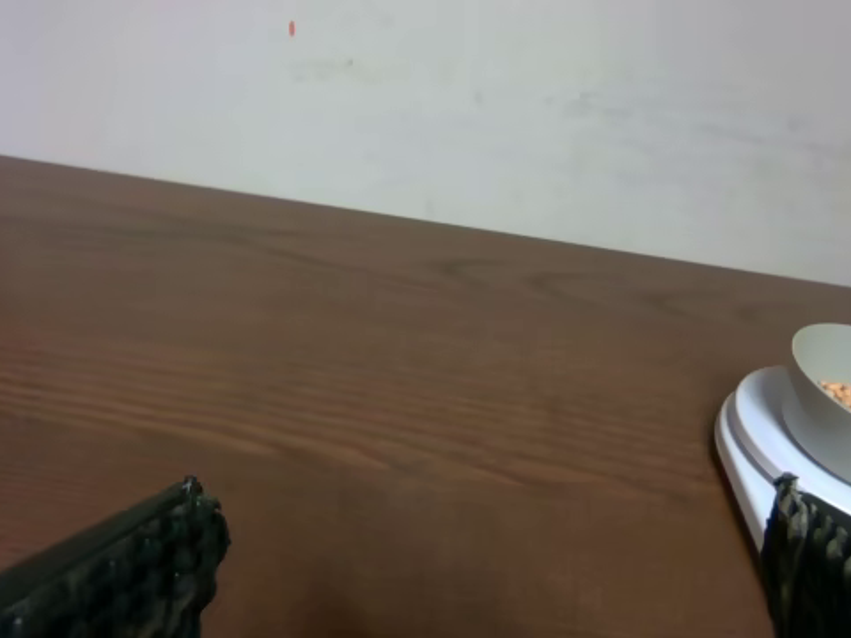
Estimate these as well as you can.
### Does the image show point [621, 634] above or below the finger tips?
below

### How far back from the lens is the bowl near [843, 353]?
365 millimeters

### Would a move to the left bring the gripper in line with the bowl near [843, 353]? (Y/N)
N

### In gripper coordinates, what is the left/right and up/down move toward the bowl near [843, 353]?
right: 219 millimeters, then down: 108 millimeters

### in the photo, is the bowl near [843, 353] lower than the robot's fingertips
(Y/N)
N

